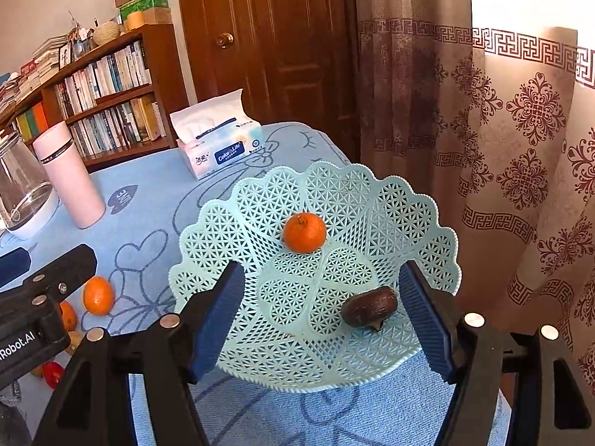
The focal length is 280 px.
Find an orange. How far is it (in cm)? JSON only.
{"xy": [303, 232], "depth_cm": 24.0}
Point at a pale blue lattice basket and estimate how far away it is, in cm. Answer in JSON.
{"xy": [288, 340], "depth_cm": 18.7}
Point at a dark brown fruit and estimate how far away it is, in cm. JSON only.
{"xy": [366, 309], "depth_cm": 17.0}
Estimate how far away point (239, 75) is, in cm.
116.3
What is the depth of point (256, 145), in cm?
43.2
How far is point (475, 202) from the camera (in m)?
0.561
